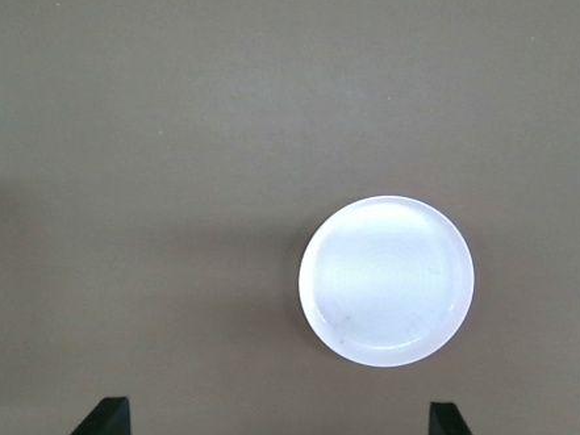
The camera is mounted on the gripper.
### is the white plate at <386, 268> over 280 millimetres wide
No

